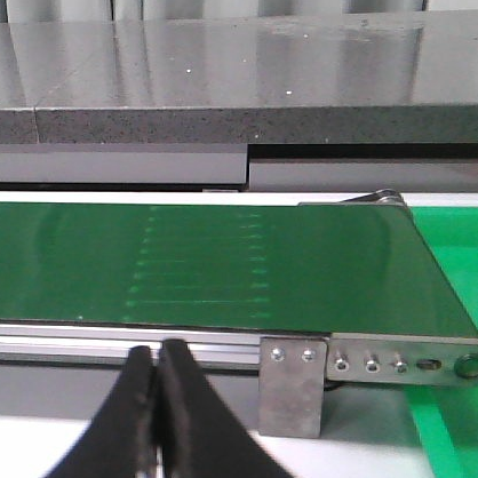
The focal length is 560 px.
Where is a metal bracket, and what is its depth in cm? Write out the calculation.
Location: (292, 361)
Edges: (260, 387), (323, 388)
Size in the image = √((323 - 260)² + (388 - 387)²) = 63 px
Actual size ≈ 3.2 cm
Depth = focal length × actual size / size in the image = 560 × 3.2 / 63 = 28.4 cm
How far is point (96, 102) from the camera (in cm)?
55.8
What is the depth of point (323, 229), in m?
0.370
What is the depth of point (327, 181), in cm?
55.4
